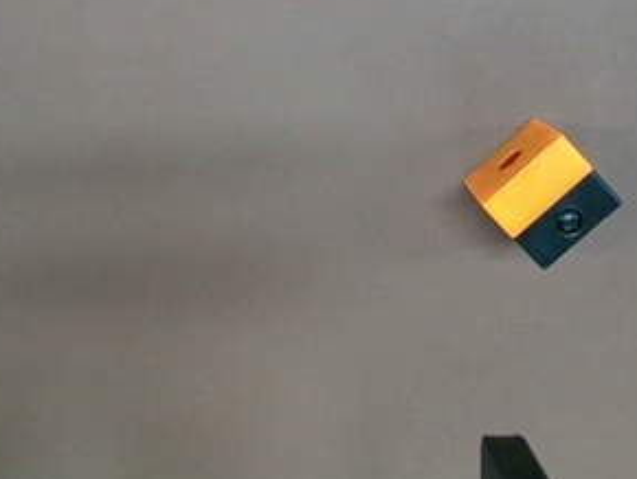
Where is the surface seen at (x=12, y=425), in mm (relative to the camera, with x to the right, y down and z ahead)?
(-252, 151, 708)

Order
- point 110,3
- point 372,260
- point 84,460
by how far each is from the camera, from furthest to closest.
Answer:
point 84,460 > point 372,260 > point 110,3

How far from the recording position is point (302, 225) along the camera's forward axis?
0.661 meters

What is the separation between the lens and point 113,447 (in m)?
0.715

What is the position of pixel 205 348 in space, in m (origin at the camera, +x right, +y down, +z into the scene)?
(-0.091, 0.085, 0.690)

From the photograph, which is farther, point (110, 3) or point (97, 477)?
point (97, 477)

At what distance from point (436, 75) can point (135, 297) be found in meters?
0.291

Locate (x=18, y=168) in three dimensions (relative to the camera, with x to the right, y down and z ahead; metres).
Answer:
(-0.232, -0.055, 0.646)

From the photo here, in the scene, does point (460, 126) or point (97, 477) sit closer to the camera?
point (460, 126)

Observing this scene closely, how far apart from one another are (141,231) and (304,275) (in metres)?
0.131

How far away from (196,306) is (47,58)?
22.4 cm

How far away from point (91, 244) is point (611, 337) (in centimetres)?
41.5

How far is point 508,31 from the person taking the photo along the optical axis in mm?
619

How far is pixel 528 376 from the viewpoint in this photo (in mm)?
698

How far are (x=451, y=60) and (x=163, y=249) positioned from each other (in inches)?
10.39

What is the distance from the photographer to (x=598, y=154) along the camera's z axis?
64.6 cm

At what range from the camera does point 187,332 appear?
0.686 m

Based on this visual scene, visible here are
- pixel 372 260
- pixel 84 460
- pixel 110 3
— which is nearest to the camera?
pixel 110 3

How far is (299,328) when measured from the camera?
0.686 m

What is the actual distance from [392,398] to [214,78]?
29.3 cm

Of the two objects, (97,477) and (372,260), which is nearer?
(372,260)

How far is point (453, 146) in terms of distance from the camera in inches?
25.33

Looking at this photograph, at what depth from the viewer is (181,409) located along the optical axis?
2.314 ft
